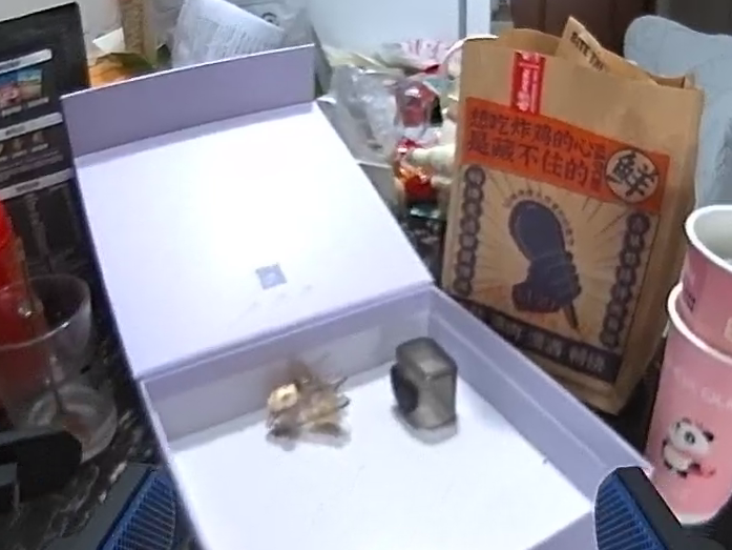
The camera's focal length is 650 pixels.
Q: If you numbered the black heart and the gold hair clip from left to right, which would get number 1: the gold hair clip or the black heart?
A: the gold hair clip
Q: If a cloth were dragged sideways across the view toward the left, which would be the final one it met, the gold hair clip or the black heart?
A: the gold hair clip
Q: Should a rope on the brown paper bag seen at 555,228 be pulled leftwards to centre it in the frame?
A: yes
